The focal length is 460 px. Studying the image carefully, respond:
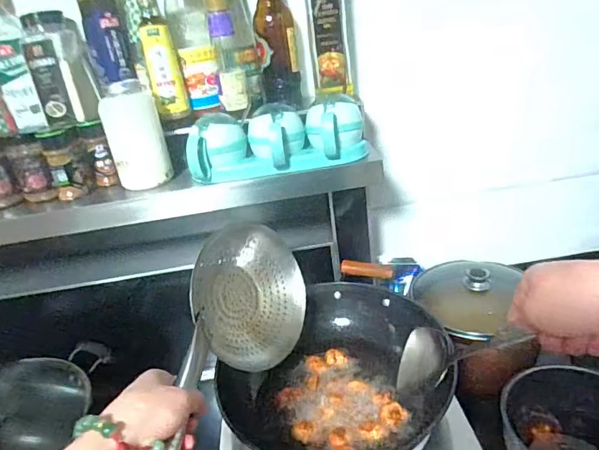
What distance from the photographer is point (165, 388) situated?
368mm

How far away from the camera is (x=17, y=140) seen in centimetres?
67.1

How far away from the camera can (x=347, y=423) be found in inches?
25.32

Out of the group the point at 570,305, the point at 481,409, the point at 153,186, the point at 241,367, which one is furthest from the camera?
the point at 481,409

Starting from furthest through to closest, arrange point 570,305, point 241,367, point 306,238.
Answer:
point 306,238
point 241,367
point 570,305

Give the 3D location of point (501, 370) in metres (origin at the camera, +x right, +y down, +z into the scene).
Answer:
(0.330, 0.238, 0.743)

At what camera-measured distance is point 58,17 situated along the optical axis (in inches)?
27.98

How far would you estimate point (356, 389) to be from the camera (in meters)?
0.70

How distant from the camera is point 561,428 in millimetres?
730

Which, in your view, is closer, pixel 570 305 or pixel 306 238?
pixel 570 305

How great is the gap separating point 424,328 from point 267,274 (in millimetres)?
253

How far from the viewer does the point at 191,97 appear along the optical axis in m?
0.75

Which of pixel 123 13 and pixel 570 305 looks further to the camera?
pixel 123 13

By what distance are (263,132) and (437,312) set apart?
443 mm

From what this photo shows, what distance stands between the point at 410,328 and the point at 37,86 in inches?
27.23

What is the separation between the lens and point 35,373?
798 mm

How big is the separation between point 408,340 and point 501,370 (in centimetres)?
19.7

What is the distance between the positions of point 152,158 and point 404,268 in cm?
57.1

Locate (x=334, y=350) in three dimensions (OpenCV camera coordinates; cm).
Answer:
(5.9, 20.9, 75.8)

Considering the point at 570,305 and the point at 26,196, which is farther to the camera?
the point at 26,196

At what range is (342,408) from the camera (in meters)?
0.67

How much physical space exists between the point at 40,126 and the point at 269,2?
414 millimetres

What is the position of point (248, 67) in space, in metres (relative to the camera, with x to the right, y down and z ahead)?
(-0.084, -0.260, 0.755)
